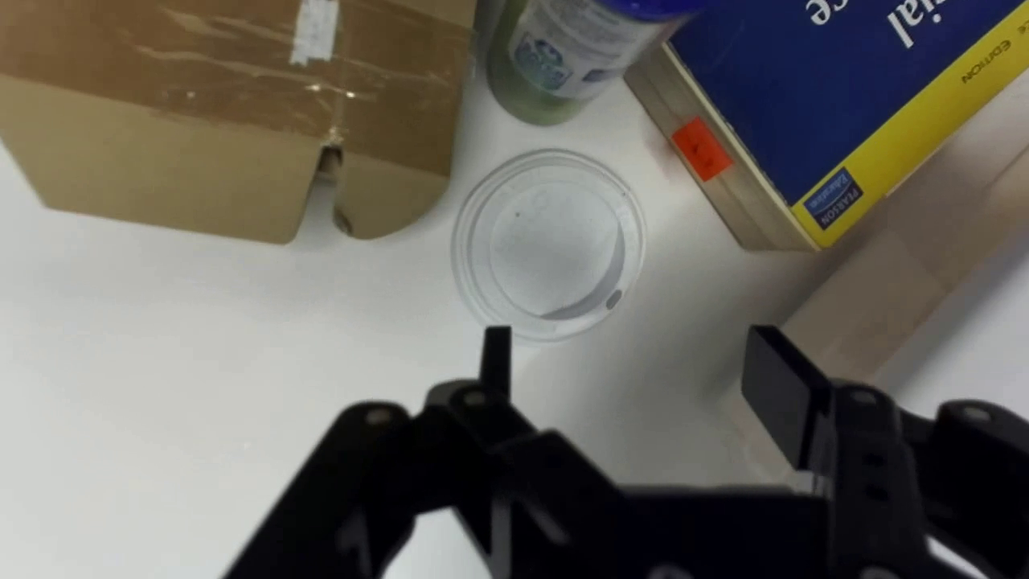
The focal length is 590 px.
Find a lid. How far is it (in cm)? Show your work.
Pixel: (554, 240)
Endpoints: (461, 293), (634, 197)
Span in pixels = √((634 - 461)² + (293 - 197)²) = 198 px
Physical span ≈ 9.5 cm
Distance from the camera = focal length × physical span / span in pixels = 590 × 9.5 / 198 = 28.3 cm
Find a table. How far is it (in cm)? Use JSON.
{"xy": [202, 345], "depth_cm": 25.7}
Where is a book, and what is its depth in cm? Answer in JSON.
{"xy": [844, 96], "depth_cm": 25.5}
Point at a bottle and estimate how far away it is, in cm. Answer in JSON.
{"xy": [563, 48], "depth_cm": 19.0}
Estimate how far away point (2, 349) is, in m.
0.245
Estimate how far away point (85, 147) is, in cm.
20.1
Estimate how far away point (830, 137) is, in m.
0.255
